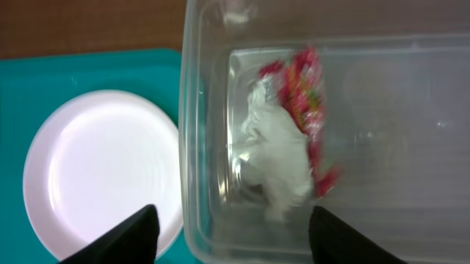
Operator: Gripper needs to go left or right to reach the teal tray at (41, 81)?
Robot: The teal tray? left.
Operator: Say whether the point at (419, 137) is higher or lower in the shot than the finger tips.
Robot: The point at (419, 137) is higher in the shot.
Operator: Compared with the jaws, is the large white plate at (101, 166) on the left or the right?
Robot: The answer is left.
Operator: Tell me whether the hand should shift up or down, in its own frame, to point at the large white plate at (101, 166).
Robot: Move down.
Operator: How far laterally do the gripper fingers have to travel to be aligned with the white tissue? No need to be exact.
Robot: Around 4 cm to the right.
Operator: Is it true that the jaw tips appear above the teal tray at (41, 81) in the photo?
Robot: No.
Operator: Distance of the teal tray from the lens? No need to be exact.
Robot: 29 cm, roughly.
